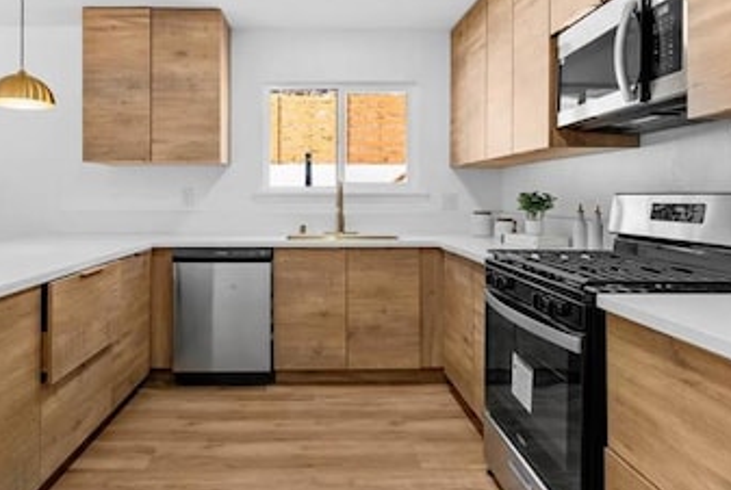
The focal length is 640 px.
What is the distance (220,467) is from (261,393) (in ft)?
3.27

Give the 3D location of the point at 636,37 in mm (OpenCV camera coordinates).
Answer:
(806, -627, 1930)

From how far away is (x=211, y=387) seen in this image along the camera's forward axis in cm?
374

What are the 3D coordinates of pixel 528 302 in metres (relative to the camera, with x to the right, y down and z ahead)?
(0.52, 0.18, 2.11)

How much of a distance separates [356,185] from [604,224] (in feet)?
6.23

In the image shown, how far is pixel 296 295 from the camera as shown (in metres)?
3.78

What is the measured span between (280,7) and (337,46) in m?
0.65

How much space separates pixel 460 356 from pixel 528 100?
4.39 feet

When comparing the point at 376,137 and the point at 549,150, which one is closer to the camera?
the point at 549,150

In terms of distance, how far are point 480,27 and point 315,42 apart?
124cm

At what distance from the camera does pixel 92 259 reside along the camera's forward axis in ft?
8.69

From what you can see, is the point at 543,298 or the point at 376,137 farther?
the point at 376,137

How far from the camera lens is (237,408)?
335 centimetres

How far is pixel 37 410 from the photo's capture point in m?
2.20

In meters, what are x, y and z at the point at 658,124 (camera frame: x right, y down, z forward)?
(1.07, -0.45, 2.40)

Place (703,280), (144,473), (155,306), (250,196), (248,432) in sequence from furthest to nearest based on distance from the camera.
(250,196) → (155,306) → (248,432) → (144,473) → (703,280)

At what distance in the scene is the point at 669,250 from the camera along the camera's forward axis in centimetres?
226

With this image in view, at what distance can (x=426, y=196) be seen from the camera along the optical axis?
4481 millimetres

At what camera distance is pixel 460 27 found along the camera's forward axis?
13.5 ft

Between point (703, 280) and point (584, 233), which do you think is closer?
point (703, 280)

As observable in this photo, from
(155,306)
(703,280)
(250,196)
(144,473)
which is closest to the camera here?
(703,280)

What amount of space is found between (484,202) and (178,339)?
2.25 meters

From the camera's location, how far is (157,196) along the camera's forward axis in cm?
433
